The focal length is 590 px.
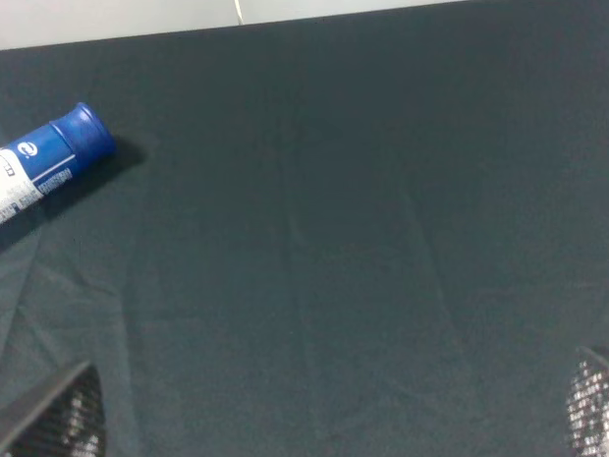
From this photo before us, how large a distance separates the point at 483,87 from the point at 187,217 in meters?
0.307

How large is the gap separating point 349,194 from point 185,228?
136mm

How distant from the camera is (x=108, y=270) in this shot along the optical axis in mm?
448

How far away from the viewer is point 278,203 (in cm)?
48.4

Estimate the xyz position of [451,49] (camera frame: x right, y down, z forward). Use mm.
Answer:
(152, -185, 617)

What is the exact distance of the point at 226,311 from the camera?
417 mm

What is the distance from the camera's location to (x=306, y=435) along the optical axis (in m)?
0.356

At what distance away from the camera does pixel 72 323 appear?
41.8cm

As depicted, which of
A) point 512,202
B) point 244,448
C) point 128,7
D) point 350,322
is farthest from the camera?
point 128,7

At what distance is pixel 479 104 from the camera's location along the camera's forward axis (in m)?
0.553

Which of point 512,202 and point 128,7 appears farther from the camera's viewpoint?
point 128,7

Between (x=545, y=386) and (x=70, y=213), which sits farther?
(x=70, y=213)

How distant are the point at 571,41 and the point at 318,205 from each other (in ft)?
1.106

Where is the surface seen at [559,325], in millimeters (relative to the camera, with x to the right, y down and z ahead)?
(168, 64, 393)

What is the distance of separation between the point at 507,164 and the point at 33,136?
0.390 m

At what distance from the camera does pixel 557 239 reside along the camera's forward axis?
1.445 feet

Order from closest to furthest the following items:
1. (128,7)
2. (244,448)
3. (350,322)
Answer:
(244,448), (350,322), (128,7)

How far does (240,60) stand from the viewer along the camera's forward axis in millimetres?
631

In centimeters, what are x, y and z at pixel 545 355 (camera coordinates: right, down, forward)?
(15.4, 8.1, 38.0)

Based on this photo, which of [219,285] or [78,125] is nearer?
[219,285]

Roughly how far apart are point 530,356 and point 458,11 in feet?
1.418

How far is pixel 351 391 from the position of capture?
0.372 m

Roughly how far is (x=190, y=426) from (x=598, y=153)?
38.7 cm
